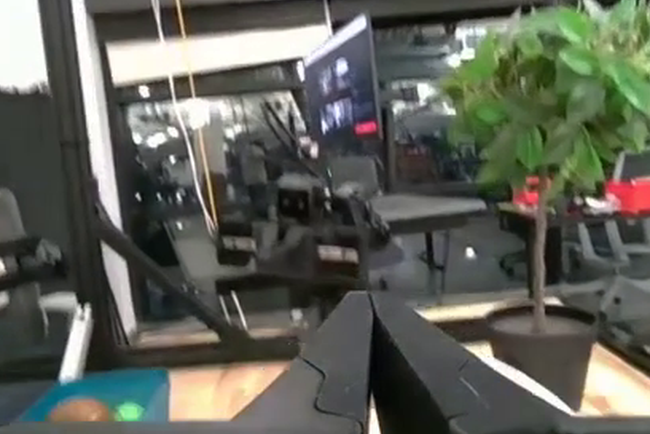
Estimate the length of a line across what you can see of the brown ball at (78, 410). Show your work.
True span: about 5.3 cm
Opposite edges: (53, 410), (109, 410)
Span in pixels = 109 - 53 = 56 px
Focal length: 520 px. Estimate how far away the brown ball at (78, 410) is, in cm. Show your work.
Distance = focal length * true span / span in pixels = 520 * 5.3 / 56 = 49.2 cm
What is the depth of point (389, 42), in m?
3.840
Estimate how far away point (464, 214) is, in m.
1.380
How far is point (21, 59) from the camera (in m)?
3.453
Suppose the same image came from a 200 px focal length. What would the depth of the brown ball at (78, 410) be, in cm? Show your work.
Distance = focal length * true span / span in pixels = 200 * 5.3 / 56 = 18.9 cm
